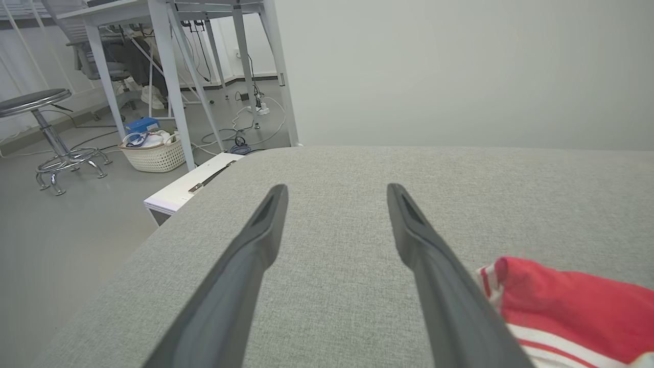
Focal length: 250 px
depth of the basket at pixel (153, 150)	124 cm.
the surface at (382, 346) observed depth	18 cm.
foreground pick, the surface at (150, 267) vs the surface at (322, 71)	The surface at (150, 267).
